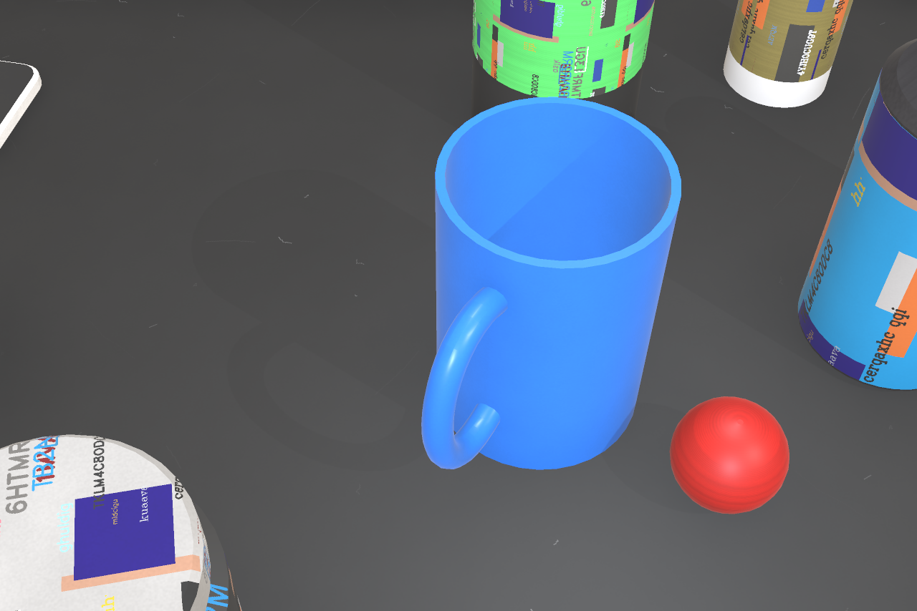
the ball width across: 3.9 cm
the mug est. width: 7.1 cm
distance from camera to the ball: 37.9 cm
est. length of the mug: 13.1 cm
